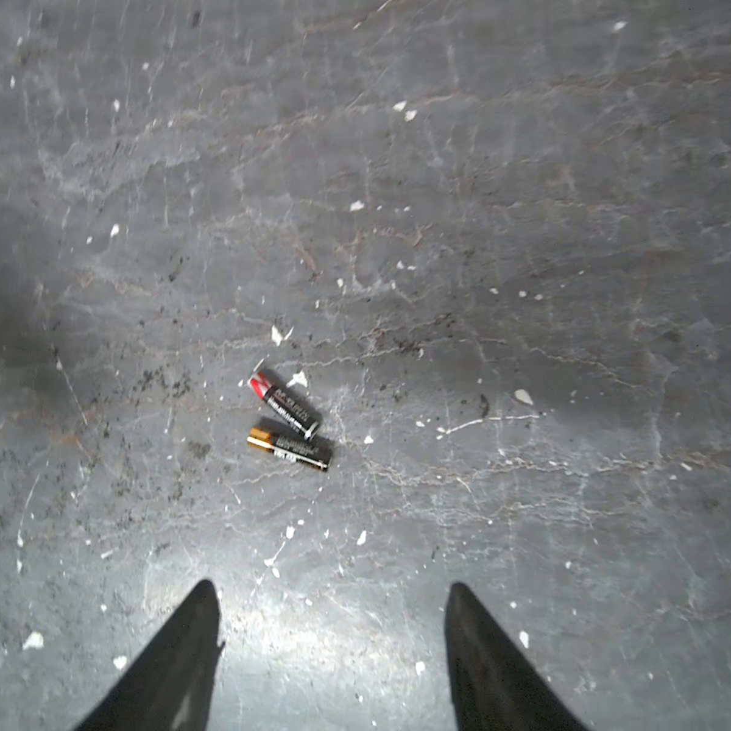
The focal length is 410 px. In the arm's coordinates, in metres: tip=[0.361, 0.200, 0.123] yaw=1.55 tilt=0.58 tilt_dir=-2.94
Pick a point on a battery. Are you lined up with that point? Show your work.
Battery: pixel (282, 402)
Going straight down, the gripper lands at: (363, 496)
Gap right in the image ≈ -0.039 m
Gap up in the image ≈ 0.044 m
Image right, in the arm's axes = (cos(yaw), sin(yaw)) = (cos(1.55), sin(1.55)) = (0.021, 1.000)
Image up, in the arm's axes = (-sin(yaw), cos(yaw)) = (-1.000, 0.021)
Move = gap right × image right + gap up × image up = -0.039 × (0.021, 1.000) + 0.044 × (-1.000, 0.021) = (-0.045, -0.038) m
Target = tip + move = (0.361, 0.200) + (-0.045, -0.038) = (0.316, 0.162) m
Length of the move = √((-0.045)² + (-0.038)²) = 0.059 m
Lined up (within 0.02 m)? 0.059 ≥ 0.02, so no
